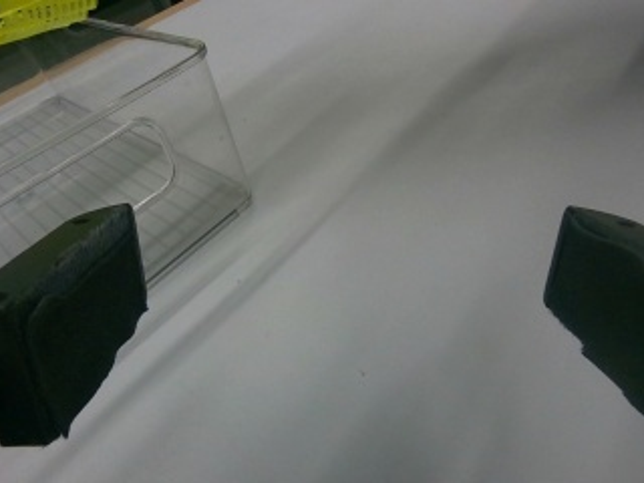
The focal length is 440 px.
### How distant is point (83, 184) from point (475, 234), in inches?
Approximately 8.8 in.

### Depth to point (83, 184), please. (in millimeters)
Approximately 259 mm.

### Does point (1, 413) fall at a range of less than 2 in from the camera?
Nope.

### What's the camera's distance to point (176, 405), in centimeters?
Approximately 15.1 cm.

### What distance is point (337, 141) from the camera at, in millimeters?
Approximately 249 mm.

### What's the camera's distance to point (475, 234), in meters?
Approximately 0.183 m.

